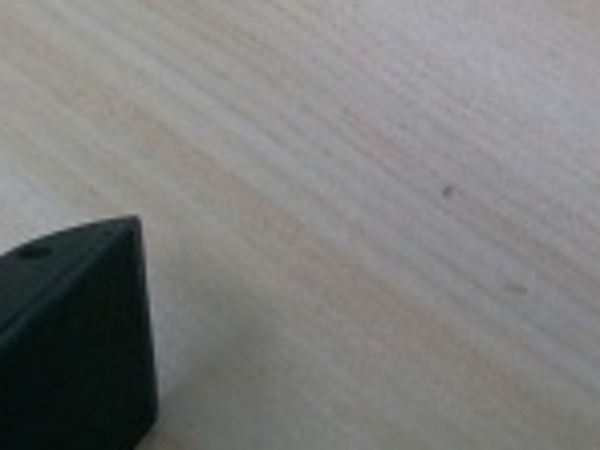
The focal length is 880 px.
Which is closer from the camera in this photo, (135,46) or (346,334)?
(346,334)

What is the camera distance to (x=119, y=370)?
0.083 meters

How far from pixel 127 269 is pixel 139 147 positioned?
40 millimetres

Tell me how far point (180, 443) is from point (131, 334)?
25 mm

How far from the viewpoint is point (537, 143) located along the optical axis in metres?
0.112

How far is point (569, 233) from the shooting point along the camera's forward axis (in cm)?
10.6

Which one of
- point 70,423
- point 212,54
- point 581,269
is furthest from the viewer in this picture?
point 212,54

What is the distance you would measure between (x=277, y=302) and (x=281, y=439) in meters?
0.016

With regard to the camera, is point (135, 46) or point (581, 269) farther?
point (135, 46)

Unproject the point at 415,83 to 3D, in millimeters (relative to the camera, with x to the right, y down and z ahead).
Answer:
(16, -19, 119)

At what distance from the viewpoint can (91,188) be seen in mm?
121

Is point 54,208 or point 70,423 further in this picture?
point 54,208

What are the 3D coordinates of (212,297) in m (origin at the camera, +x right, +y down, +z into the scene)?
(-0.010, 0.009, 0.112)

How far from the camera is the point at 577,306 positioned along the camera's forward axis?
0.337ft

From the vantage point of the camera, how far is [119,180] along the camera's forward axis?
0.397 feet

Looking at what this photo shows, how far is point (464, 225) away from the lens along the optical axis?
11.0 centimetres

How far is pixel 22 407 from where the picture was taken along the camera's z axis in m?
0.070

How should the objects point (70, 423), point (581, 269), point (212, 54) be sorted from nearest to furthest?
point (70, 423) < point (581, 269) < point (212, 54)

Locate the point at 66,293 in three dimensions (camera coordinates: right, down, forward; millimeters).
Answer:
(-18, 5, 75)

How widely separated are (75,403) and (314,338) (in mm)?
36

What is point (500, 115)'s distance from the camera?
11.5 centimetres

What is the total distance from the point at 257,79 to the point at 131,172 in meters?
0.021
